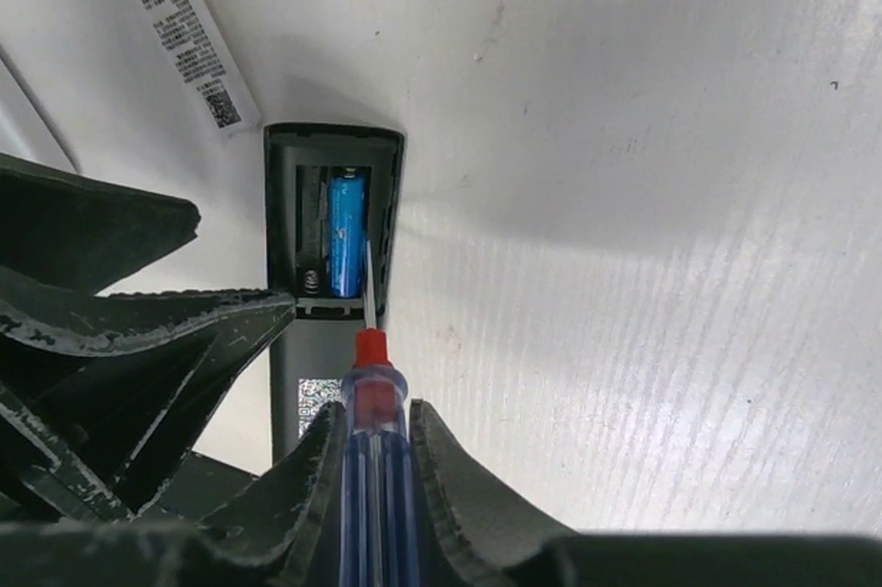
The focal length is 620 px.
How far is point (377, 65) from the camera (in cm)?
17.0
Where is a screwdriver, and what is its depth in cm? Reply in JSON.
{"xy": [378, 546], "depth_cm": 10.8}
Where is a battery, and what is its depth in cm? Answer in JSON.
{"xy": [345, 204], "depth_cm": 18.4}
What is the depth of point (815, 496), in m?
0.182
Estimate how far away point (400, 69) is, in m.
0.167
